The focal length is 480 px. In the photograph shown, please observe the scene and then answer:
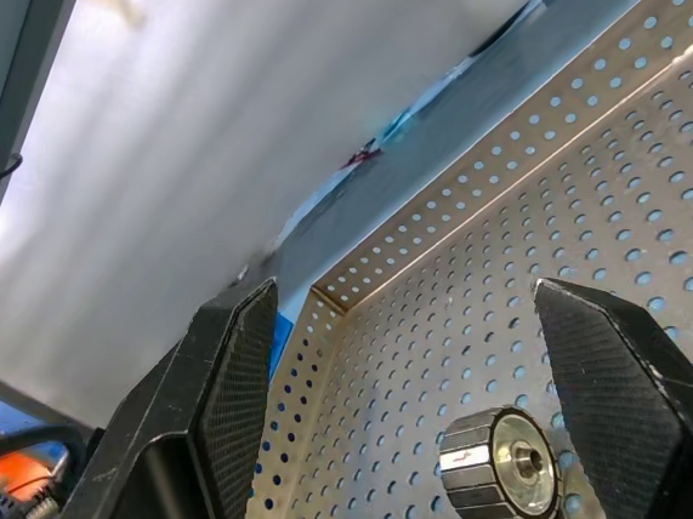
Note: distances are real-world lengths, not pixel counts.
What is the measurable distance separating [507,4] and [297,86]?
0.988ft

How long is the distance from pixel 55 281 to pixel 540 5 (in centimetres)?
100.0

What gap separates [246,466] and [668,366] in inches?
2.56

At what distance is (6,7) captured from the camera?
549 millimetres

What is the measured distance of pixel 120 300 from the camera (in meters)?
1.015

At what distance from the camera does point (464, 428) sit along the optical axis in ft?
0.511

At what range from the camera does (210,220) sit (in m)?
0.889

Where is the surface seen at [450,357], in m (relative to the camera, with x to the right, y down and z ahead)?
(0.054, 0.051, 0.251)

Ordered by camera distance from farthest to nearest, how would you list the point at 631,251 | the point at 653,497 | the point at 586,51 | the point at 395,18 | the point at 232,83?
the point at 232,83 > the point at 395,18 > the point at 586,51 > the point at 631,251 > the point at 653,497

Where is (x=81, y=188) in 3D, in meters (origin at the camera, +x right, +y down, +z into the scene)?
(-0.474, -0.127, 0.867)

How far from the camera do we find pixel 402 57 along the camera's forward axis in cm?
63.7

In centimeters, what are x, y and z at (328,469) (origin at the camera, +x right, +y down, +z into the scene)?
(-1.0, 12.1, 27.8)

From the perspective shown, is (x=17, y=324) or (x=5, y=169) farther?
(x=17, y=324)

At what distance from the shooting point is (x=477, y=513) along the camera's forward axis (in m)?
0.144

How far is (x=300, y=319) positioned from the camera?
1.246 ft

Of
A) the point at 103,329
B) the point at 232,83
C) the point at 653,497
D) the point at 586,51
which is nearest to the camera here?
the point at 653,497

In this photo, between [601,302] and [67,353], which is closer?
[601,302]

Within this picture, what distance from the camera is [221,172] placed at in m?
0.826

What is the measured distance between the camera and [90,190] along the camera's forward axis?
2.847 ft

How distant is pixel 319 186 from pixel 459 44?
0.338m

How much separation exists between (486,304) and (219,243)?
735mm

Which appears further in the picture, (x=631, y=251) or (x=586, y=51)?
(x=586, y=51)

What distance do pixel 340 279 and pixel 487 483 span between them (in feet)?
0.882
